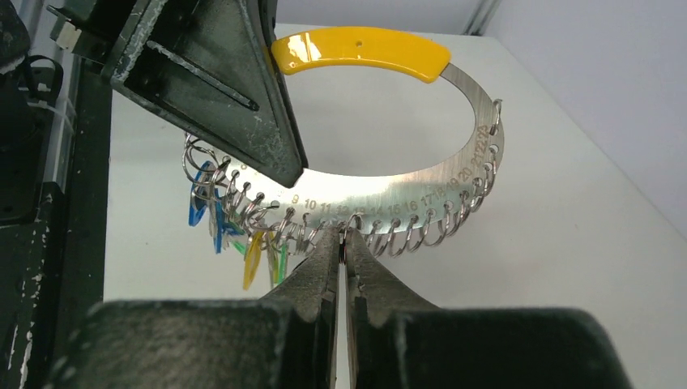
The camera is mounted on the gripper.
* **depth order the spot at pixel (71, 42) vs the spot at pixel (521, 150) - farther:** the spot at pixel (521, 150)
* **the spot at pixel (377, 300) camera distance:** 0.076 metres
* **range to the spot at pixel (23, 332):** 0.244 metres
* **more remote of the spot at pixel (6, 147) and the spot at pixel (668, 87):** the spot at pixel (668, 87)
